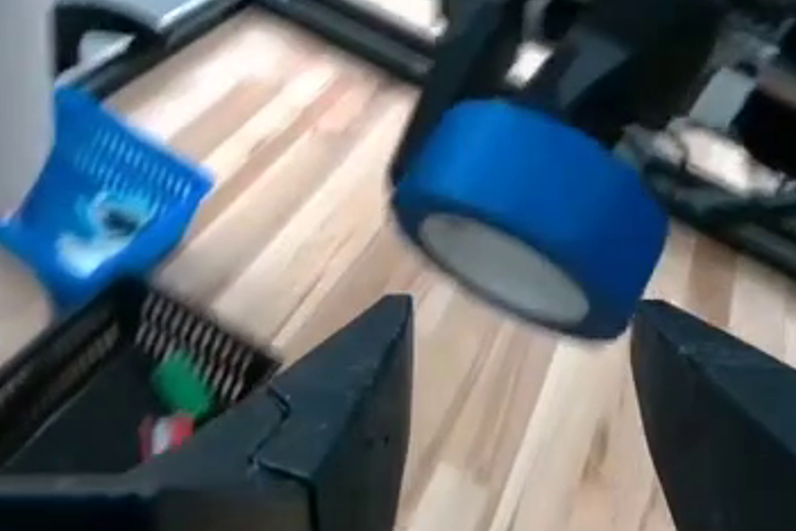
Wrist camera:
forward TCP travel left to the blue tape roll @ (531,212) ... 0.043m
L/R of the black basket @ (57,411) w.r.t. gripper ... Left
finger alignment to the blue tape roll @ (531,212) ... Right: 0.004m; up: 0.005m
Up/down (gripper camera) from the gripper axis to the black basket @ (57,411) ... Down
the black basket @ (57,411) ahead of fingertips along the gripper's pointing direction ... 0.244m
